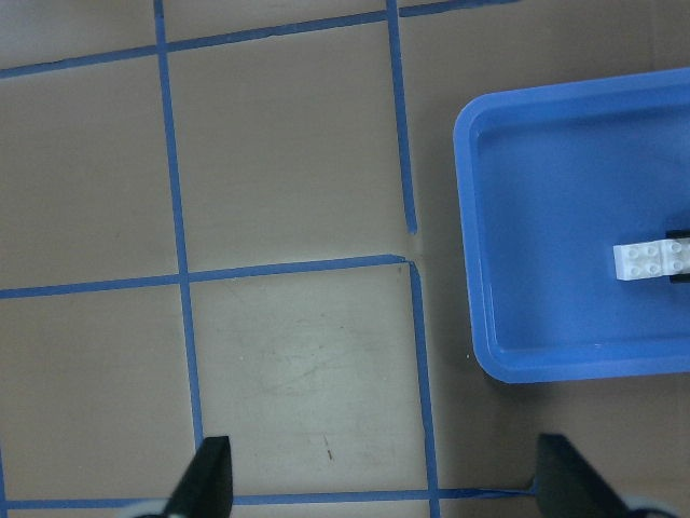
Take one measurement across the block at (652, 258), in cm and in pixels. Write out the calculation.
True size: about 3.3 cm
Opposite edges: (650, 241), (655, 278)
Size in the image = sqrt((655 - 650)^2 + (278 - 241)^2) = 37 px
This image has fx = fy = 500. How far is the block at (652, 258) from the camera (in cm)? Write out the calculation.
Depth = focal length * true size / size in the image = 500 * 3.3 / 37 = 44.6 cm
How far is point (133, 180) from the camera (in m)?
0.533
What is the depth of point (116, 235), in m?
0.537
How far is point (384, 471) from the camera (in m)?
0.507
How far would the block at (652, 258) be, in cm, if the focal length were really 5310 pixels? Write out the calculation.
Depth = focal length * true size / size in the image = 5310 * 3.3 / 37 = 473.6 cm
